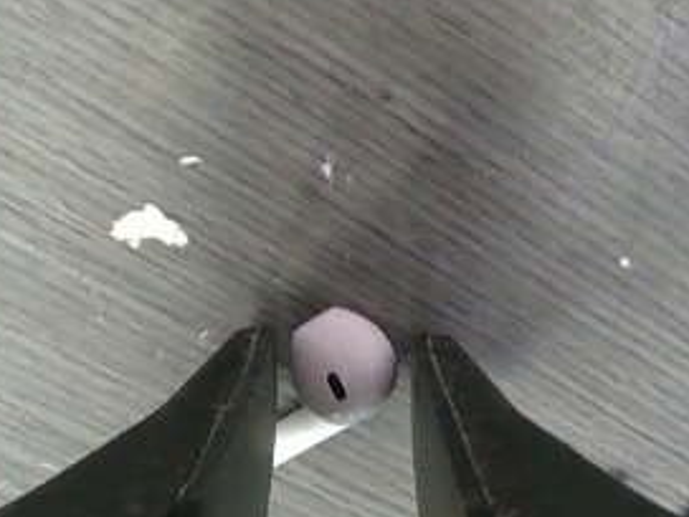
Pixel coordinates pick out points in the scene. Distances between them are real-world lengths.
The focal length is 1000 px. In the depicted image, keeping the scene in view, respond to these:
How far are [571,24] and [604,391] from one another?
2.37 inches

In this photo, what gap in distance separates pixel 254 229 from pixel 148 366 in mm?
31

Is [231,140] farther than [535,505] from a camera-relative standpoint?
Yes

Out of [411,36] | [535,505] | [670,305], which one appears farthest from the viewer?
[670,305]

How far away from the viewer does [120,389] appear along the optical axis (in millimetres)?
157

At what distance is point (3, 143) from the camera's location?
0.134 meters

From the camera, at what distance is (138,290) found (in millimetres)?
147

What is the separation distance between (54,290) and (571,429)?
0.271ft

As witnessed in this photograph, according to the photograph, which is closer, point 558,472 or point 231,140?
point 558,472

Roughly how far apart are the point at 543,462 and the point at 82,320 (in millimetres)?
82

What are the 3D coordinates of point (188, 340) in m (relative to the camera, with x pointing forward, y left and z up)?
(0.151, 0.024, -0.012)

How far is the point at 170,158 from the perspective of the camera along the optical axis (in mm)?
135

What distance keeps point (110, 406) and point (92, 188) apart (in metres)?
0.040

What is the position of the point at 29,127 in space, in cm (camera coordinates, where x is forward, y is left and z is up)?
(13.3, 4.2, 1.7)

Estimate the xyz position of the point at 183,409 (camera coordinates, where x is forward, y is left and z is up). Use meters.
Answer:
(0.110, 0.018, -0.016)

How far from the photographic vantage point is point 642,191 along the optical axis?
0.442ft

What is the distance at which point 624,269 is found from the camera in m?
0.142

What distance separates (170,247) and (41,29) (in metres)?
0.035

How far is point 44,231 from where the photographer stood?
0.142m

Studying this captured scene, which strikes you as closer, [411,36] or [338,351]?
[411,36]

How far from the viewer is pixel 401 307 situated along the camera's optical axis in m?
0.147

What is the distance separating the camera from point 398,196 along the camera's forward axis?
0.137 m

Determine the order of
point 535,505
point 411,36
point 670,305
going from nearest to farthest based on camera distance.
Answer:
point 535,505 < point 411,36 < point 670,305
